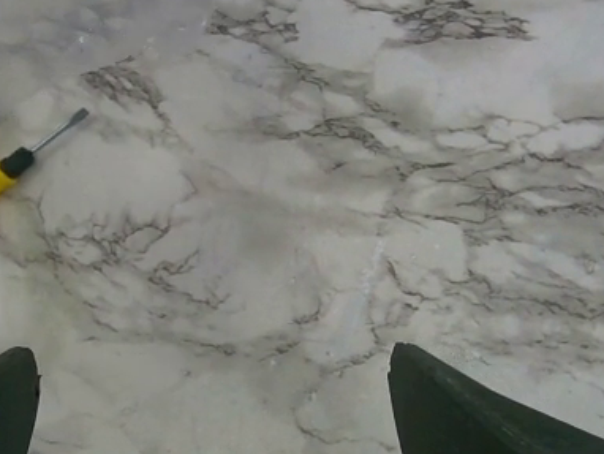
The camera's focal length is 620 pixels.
Distance of the point at (593,332) from the lens?
30.1 centimeters
distance from camera to the point at (158,440)?
34.1 centimeters
Guess how far the point at (149,253) is from the lens.
36.3 centimeters
What's the range from the camera to the point at (130,238)?
36.8 centimeters
Depth to the point at (353,27), please.
35.8 centimeters
how far away is the point at (272,307) from the camera in this shot
33.9 centimeters
